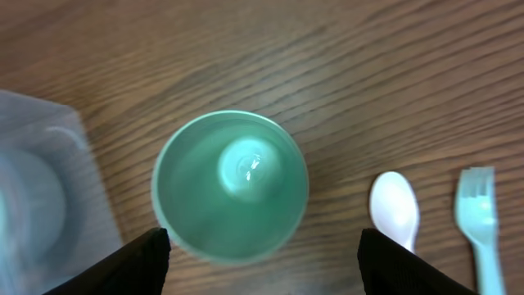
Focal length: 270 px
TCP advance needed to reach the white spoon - 3.4 in
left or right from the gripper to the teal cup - Left
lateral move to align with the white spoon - Right by 3.8 in
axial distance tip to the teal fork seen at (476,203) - 3.3 in
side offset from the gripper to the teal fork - Right by 6.1 in
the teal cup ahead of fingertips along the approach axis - 3.9 in
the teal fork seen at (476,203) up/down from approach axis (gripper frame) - Down by 1.8 in
